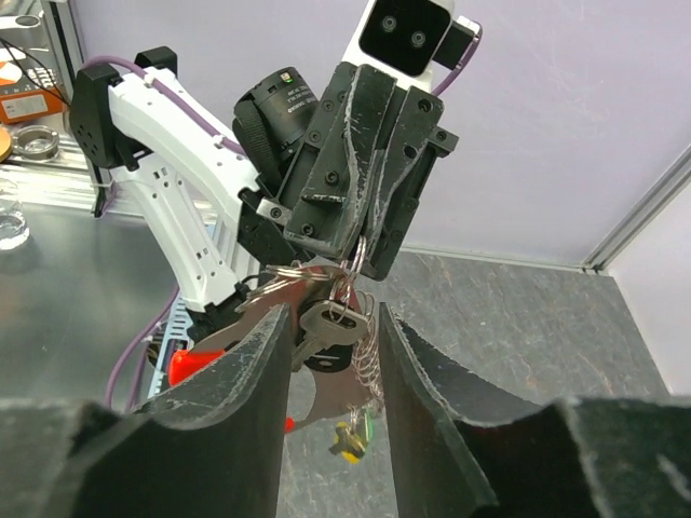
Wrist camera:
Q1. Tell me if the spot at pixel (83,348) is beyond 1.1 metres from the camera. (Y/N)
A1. N

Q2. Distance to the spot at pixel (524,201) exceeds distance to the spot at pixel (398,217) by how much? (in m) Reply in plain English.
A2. Around 0.64 metres deeper.

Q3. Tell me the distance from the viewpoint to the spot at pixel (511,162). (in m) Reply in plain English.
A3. Approximately 0.83 metres.

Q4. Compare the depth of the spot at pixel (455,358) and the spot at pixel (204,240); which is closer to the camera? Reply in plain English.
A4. The spot at pixel (204,240), by the look of it.

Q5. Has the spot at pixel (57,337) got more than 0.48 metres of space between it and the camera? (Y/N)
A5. Y

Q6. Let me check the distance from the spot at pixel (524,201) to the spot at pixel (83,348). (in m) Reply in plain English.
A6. They're about 0.80 metres apart.

